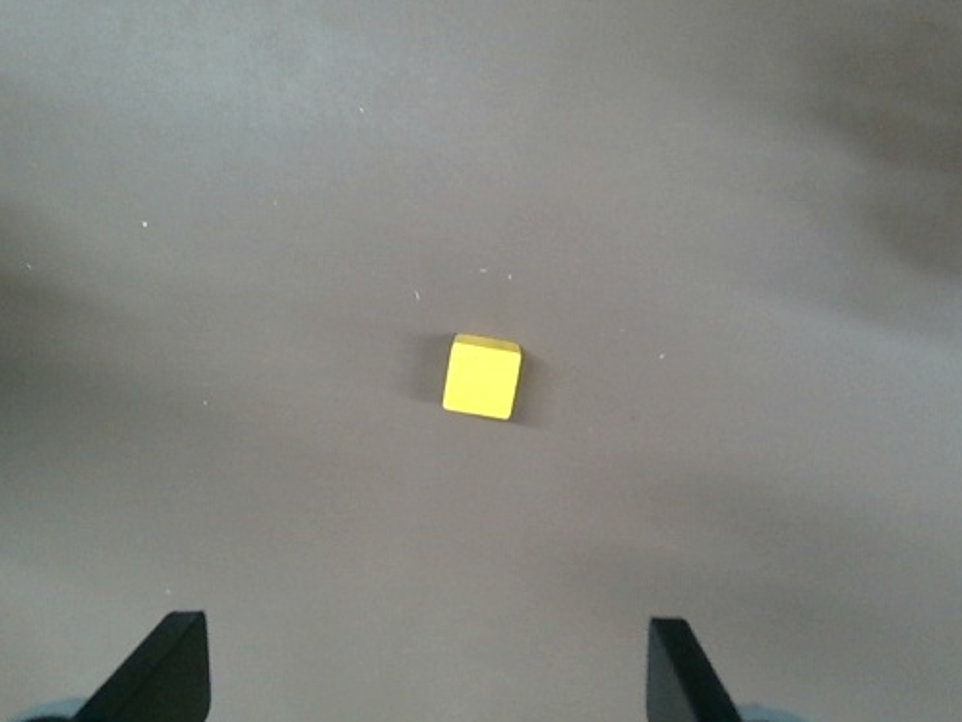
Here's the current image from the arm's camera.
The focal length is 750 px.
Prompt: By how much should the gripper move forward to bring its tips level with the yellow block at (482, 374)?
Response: Approx. 0.38 meters.

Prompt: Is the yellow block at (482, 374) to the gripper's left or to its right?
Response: Going by the photo, right.

